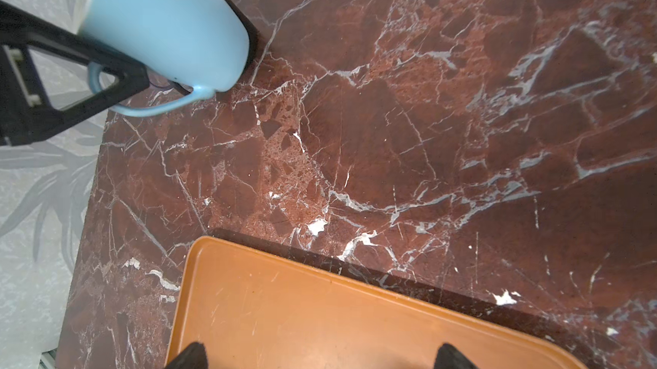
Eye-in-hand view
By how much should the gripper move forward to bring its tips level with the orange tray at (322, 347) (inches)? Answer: 3.7 in
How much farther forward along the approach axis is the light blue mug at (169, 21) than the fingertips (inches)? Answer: 5.9 in
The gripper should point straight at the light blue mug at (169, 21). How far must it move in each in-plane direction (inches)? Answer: left 3.8 in, up 4.5 in
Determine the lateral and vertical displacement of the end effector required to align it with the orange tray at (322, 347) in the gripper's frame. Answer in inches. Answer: right 0.3 in, down 4.9 in
